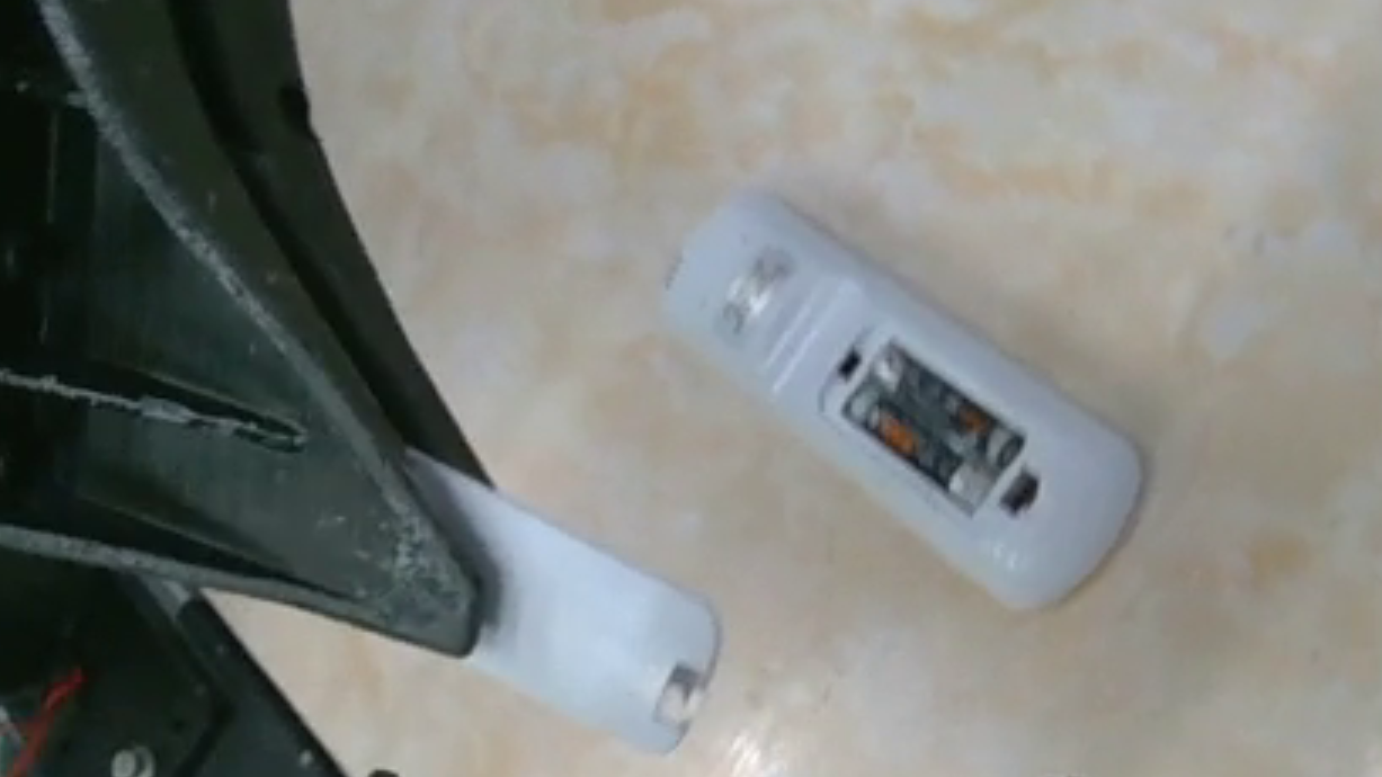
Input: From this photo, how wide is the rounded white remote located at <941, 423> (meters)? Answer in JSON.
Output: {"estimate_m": 0.043}
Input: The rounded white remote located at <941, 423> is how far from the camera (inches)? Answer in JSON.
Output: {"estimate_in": 13.4}
